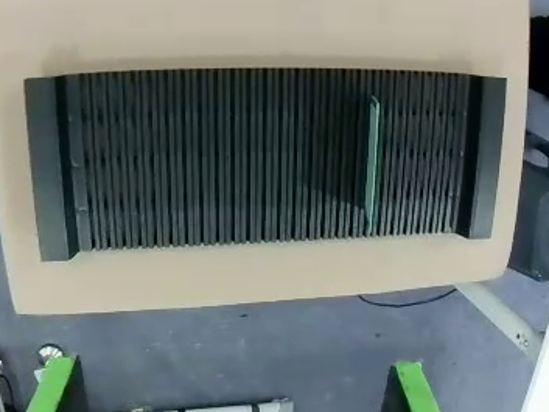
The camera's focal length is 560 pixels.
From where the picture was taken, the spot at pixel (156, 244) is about 0.55 meters away.
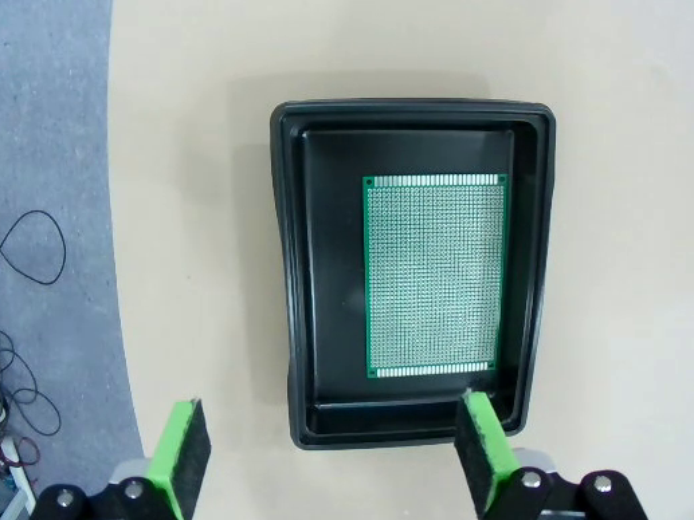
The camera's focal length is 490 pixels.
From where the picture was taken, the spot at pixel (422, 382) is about 0.28 meters away.
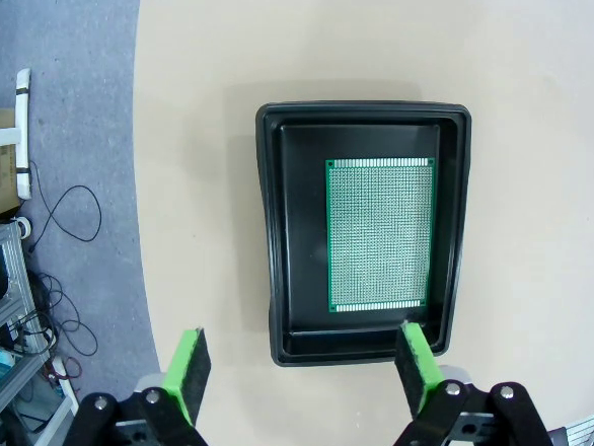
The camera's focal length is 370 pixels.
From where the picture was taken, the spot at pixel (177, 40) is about 0.23 meters away.
